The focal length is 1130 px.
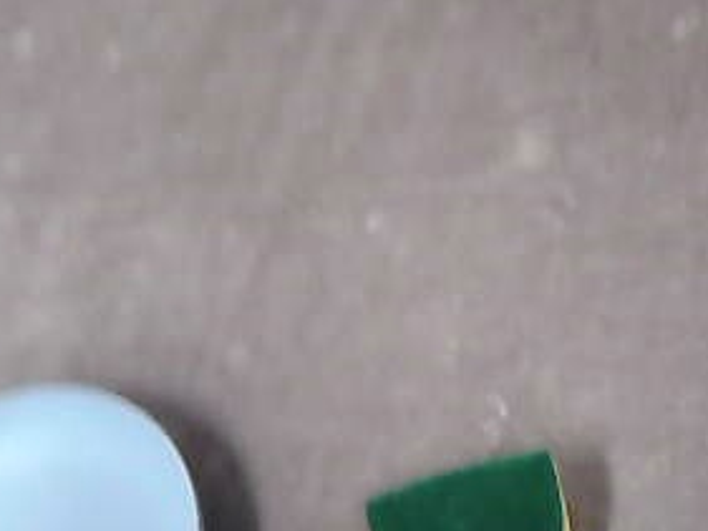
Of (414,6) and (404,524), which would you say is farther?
(414,6)

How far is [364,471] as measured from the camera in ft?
1.399

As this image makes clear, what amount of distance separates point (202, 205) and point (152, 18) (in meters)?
0.158

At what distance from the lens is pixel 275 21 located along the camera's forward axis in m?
0.612

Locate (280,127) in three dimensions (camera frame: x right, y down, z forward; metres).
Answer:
(-0.035, -0.067, 0.561)

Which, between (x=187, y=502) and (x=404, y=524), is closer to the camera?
(x=404, y=524)

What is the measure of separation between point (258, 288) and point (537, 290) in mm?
130

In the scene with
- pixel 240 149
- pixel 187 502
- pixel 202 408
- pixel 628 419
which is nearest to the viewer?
pixel 628 419

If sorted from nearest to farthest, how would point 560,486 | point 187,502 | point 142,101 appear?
point 560,486
point 187,502
point 142,101

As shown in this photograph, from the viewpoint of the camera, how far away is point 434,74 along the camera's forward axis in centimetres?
53.9

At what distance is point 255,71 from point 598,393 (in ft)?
0.900

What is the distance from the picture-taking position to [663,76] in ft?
1.576

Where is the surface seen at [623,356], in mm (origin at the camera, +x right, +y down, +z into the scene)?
(99, 33, 410)

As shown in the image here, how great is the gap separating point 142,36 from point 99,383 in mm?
229

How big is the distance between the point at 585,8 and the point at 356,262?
15.8 centimetres

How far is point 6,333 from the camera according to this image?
55.4cm

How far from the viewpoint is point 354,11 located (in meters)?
0.589

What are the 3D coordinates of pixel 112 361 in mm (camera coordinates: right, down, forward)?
(-108, 43, 515)

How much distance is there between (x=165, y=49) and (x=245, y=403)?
0.809ft

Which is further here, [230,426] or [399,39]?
[399,39]

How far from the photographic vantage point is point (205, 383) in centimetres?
48.5

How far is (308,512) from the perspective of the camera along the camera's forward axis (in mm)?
427

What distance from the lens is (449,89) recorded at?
1.734 ft
